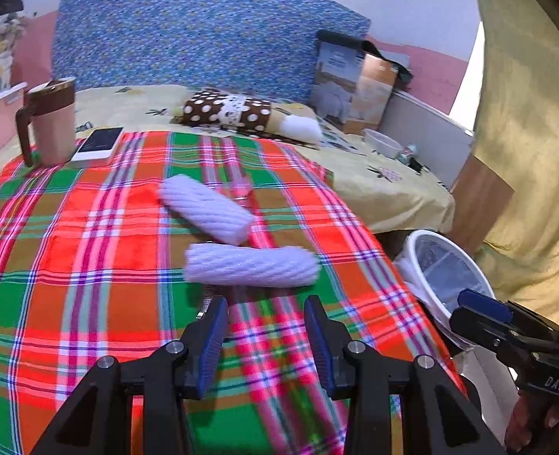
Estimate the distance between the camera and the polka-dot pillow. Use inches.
27.1 inches
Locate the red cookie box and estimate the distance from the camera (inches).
I can't tell, because I don't see any red cookie box.
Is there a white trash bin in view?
yep
